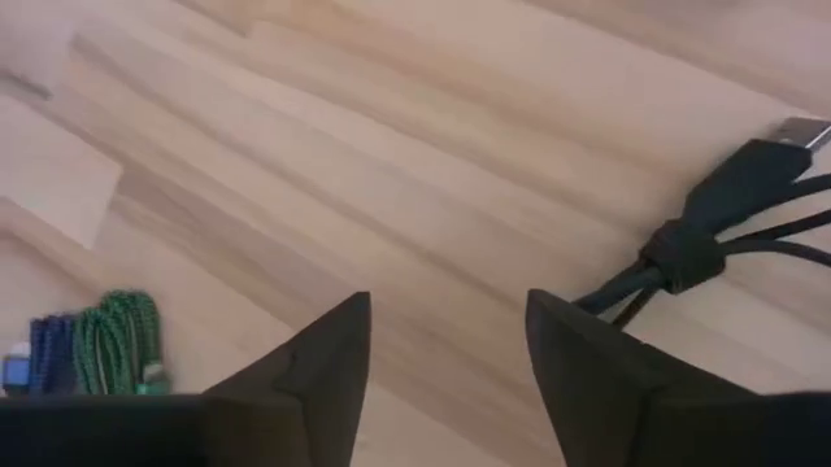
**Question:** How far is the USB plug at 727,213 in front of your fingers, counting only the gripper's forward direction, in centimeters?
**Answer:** about 2 centimeters

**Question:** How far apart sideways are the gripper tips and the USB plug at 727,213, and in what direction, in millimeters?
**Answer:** right by 81 millimeters

